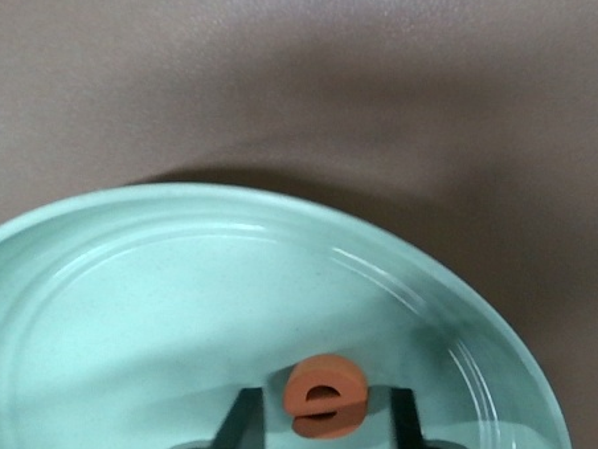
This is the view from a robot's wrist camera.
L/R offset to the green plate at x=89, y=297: Left by 68 millimeters
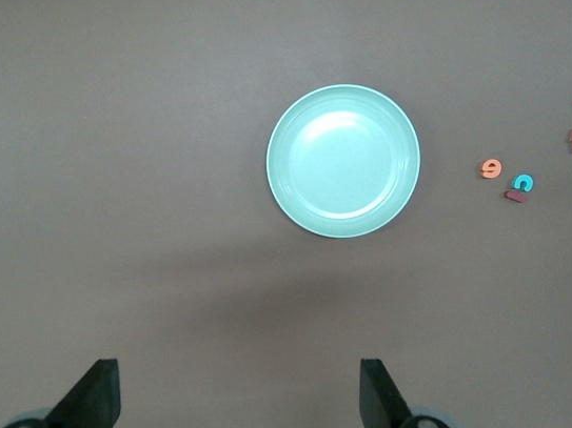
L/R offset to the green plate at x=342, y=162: Right by 111 millimeters
